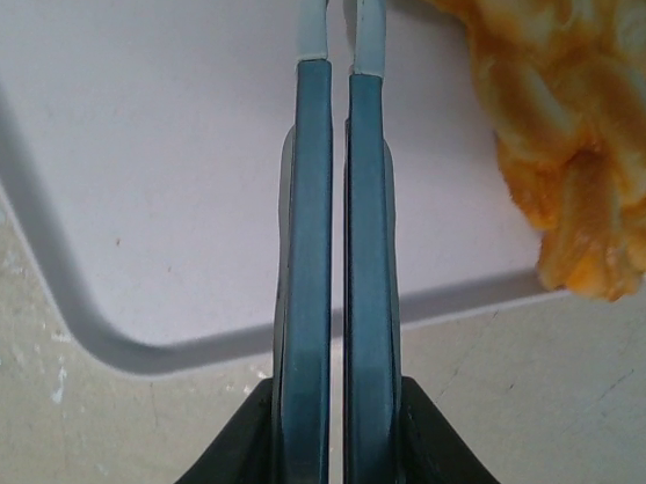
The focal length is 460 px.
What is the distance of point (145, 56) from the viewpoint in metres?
0.164

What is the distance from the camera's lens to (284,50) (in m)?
0.161

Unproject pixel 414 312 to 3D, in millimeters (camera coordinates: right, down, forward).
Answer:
(38, 29, 189)

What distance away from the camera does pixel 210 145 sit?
172 mm

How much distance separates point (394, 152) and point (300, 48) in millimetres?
82

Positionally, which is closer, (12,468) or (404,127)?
(404,127)

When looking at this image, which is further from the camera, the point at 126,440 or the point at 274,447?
the point at 126,440

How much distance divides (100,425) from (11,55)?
0.162 meters

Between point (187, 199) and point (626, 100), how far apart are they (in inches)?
6.06

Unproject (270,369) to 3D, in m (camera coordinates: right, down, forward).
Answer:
(-0.023, 0.056, 0.200)

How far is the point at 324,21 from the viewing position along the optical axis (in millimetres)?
96

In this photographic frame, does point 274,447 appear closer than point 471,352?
Yes

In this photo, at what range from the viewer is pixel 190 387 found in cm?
20.5

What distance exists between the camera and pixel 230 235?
18.2 centimetres

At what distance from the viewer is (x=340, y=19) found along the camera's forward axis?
0.158 meters

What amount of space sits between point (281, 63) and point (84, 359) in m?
0.154

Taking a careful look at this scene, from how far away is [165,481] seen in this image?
0.725 ft
